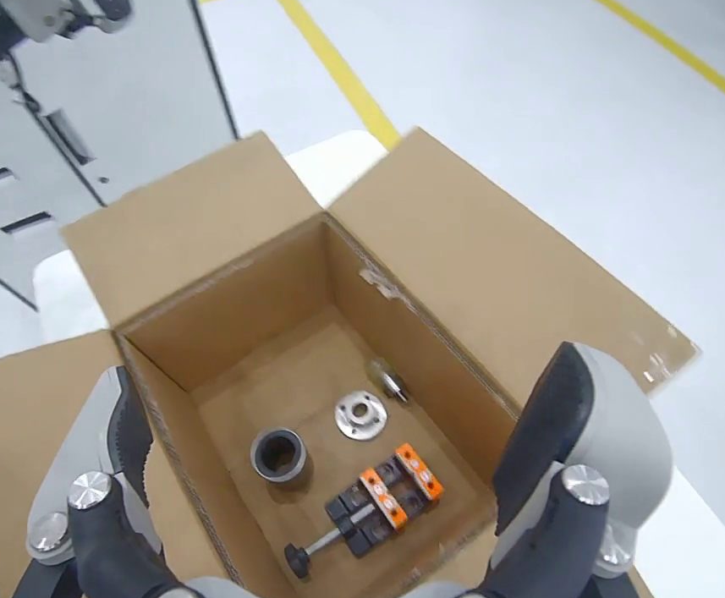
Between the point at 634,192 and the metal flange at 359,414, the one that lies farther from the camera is the point at 634,192.
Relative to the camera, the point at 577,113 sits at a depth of 1715mm.
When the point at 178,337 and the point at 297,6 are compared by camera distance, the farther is the point at 297,6.
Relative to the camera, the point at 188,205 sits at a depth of 409mm.
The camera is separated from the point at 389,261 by 368mm.
